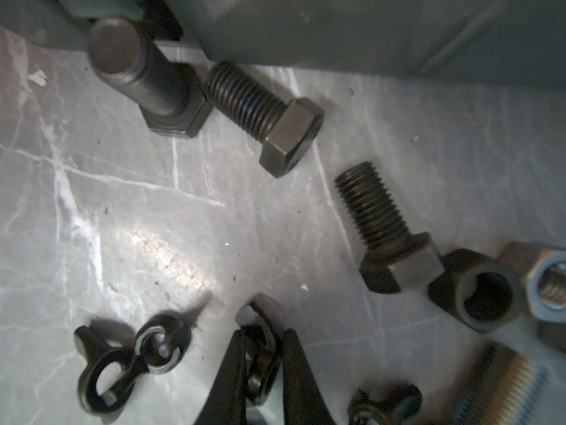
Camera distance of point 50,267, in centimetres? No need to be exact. ~10cm.
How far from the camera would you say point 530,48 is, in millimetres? ~68mm.
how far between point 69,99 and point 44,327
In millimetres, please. ~93mm.
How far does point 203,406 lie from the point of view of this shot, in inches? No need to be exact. ~2in.
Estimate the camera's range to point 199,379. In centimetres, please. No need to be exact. ~10cm.
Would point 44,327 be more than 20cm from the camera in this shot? Nope.
